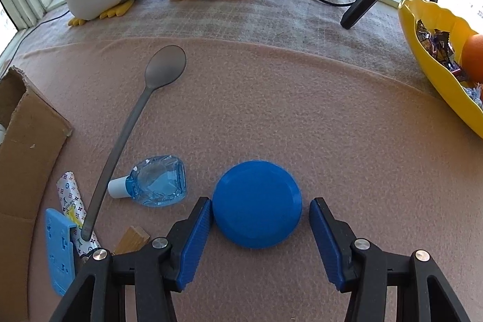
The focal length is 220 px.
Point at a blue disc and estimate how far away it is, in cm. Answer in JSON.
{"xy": [256, 199], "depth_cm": 11.0}
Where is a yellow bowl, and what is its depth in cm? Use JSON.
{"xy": [412, 9], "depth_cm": 16.1}
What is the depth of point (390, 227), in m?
0.119
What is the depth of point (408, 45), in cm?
19.3
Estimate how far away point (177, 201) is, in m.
0.118
